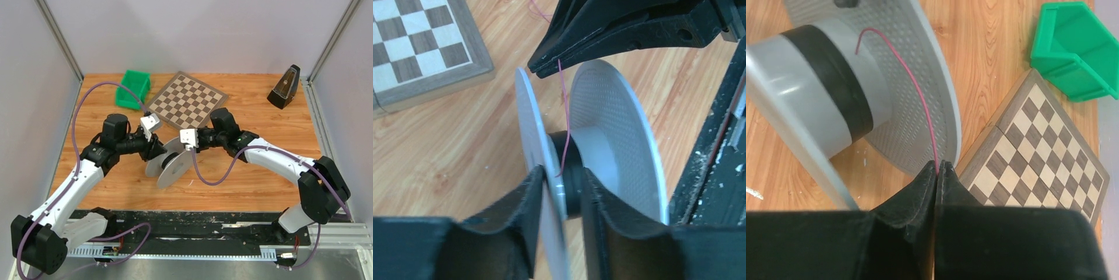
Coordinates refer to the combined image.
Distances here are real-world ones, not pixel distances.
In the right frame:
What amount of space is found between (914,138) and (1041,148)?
29.8cm

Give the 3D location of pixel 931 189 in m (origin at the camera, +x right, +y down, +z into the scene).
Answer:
(0.000, 0.020, 0.101)

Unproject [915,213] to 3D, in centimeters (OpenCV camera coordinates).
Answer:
(-0.5, 2.2, 7.7)

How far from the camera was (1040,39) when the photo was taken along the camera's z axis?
1.338ft

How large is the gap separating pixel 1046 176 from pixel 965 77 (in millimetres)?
204

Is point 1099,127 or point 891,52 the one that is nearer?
point 891,52

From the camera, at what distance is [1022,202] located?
35.7 cm

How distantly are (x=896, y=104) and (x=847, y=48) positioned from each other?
3.9 cm

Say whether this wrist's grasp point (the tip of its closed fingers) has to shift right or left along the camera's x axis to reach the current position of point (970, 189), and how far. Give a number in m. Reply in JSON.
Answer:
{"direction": "right", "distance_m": 0.046}

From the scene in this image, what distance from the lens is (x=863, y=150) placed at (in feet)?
0.93

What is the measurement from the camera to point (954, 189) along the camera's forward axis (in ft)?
0.32

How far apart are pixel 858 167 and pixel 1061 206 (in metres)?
0.33

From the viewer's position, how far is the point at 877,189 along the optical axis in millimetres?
286

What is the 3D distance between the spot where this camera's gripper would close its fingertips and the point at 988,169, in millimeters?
200

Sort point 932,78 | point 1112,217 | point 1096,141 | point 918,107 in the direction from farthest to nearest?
point 1096,141, point 1112,217, point 918,107, point 932,78

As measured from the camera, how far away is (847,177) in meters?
0.27

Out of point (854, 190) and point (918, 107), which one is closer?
point (918, 107)

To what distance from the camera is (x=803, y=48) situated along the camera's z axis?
12.7cm

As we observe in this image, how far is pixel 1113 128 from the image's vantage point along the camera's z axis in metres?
0.51

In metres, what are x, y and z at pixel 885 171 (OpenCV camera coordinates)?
(-0.054, 0.037, 0.292)

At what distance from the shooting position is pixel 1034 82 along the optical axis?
40.2cm

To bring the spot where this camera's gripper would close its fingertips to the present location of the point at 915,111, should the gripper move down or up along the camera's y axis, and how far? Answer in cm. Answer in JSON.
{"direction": "up", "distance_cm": 3.3}

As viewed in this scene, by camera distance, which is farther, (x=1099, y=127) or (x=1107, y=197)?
(x=1099, y=127)

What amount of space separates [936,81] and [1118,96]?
45.7 centimetres

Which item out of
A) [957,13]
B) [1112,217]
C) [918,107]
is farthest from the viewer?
[1112,217]

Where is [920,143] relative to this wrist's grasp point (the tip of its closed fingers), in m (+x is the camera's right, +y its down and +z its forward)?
(-0.010, -0.015, 0.009)
